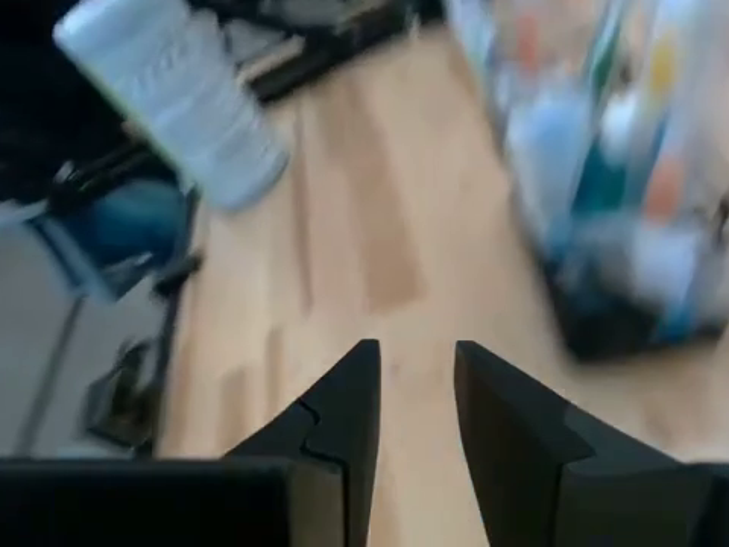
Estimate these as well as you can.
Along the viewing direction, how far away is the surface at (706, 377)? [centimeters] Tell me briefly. From the viewpoint of this photo, the surface at (706, 377) is 24.3 centimeters away.
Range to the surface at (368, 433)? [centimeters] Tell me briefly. Looking through the camera, the surface at (368, 433) is about 8.0 centimeters away.
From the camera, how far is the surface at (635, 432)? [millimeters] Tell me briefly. The surface at (635, 432) appears at a camera distance of 242 millimeters.
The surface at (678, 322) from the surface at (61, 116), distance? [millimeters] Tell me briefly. The distance of the surface at (678, 322) from the surface at (61, 116) is about 808 millimeters.
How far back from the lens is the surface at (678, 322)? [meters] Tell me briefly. The surface at (678, 322) is at a depth of 0.244 meters.
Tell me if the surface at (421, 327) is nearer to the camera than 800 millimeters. yes
